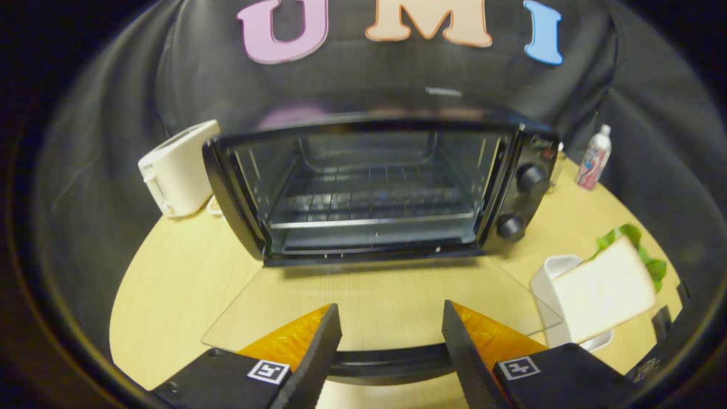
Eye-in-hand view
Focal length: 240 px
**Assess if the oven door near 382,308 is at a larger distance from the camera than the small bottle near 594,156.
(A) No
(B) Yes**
A

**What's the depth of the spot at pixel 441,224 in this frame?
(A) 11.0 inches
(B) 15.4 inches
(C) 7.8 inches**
A

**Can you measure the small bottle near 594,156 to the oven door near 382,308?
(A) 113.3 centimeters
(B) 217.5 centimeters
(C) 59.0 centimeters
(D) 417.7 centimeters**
C

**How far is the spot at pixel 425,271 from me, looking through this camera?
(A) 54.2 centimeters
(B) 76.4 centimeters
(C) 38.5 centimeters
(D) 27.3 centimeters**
D

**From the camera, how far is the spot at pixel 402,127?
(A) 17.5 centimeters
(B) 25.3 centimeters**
A

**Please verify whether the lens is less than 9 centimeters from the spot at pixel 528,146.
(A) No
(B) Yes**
A

